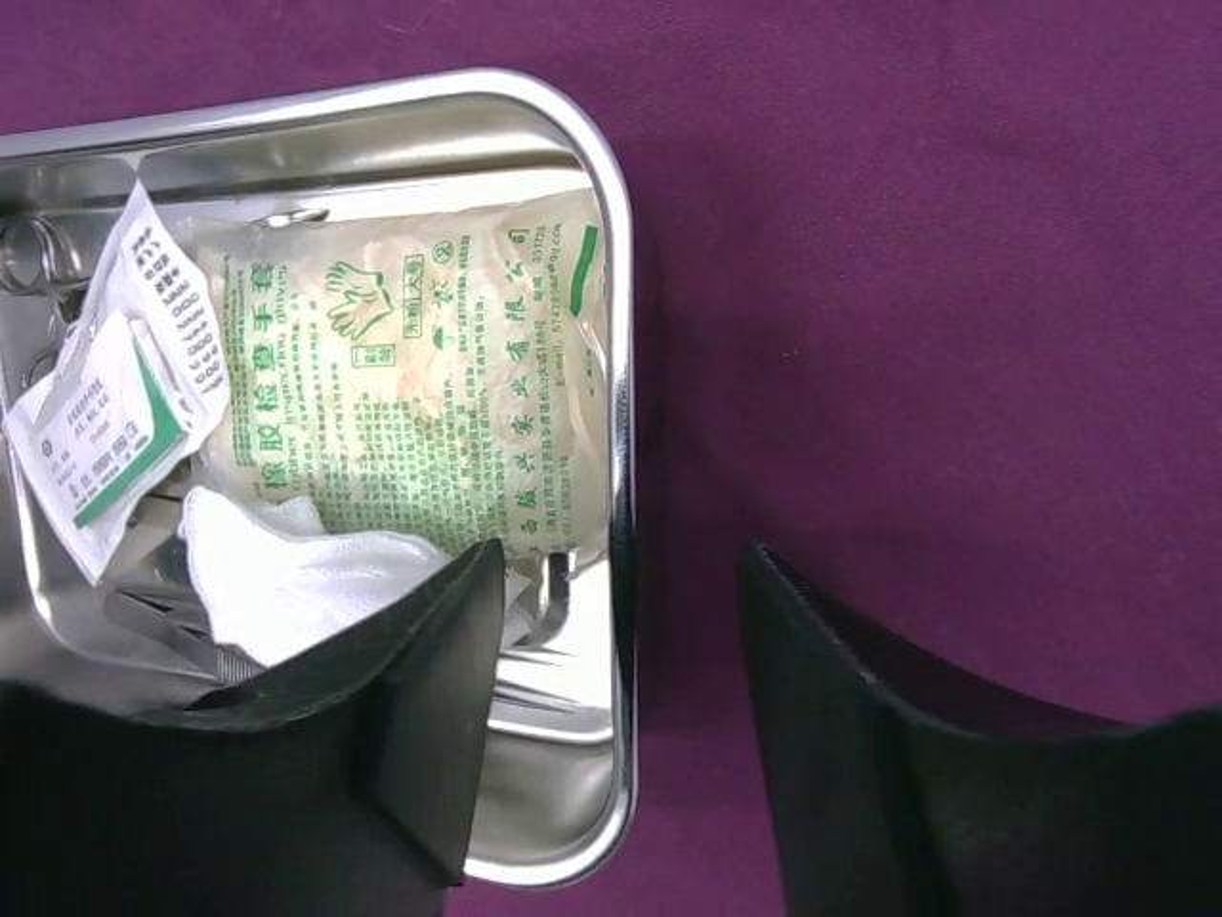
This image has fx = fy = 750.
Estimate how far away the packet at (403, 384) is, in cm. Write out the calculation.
Physical span: about 6.9 cm
Endpoints: (392, 218), (413, 533)
Span in the image = sqrt((413 - 392)^2 + (533 - 218)^2) = 316 px
Distance from the camera = focal length * physical span / span in the image = 750 * 6.9 / 316 = 16.4 cm
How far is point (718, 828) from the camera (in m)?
0.188
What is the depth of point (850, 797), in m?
0.078
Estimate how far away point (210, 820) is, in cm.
5.3
